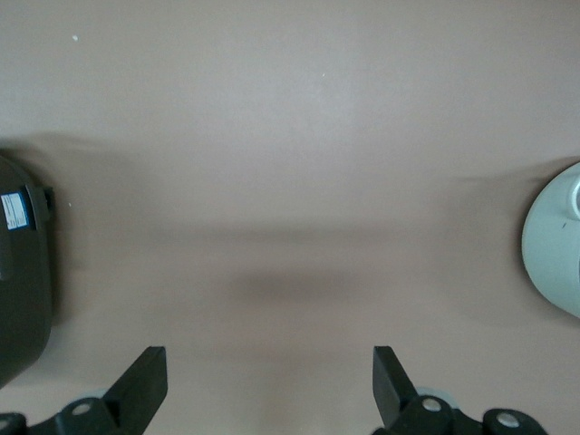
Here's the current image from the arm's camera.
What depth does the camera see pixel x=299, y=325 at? The depth is 583 millimeters.
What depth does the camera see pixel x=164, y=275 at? The depth is 573 millimeters.
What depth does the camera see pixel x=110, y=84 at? The depth is 521 millimeters.
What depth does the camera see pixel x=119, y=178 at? The depth is 546 millimeters.
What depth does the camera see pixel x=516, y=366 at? The depth is 586 millimeters.
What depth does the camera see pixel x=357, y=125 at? The depth is 525 millimeters.
